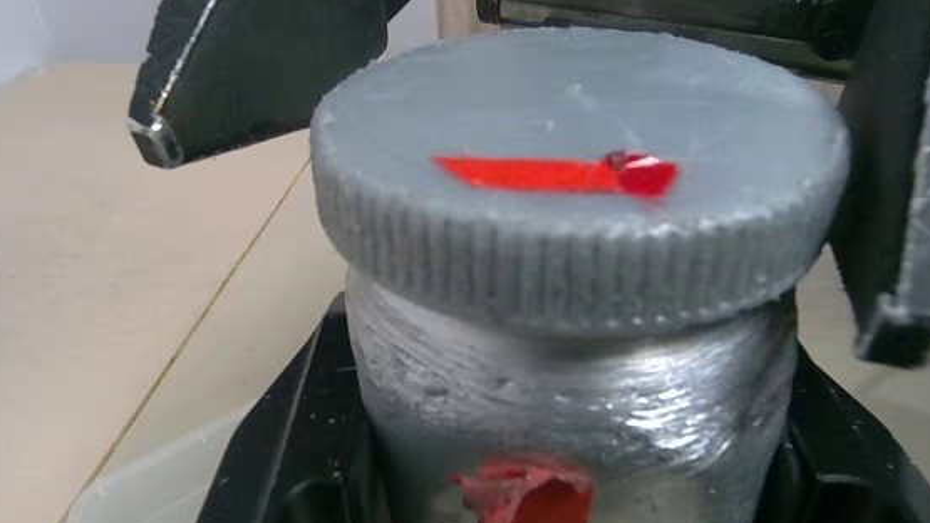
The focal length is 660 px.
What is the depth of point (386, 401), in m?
0.061
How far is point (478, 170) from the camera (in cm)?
5.3
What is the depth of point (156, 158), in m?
0.063
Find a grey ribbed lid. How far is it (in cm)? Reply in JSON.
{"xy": [468, 96], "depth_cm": 6.3}
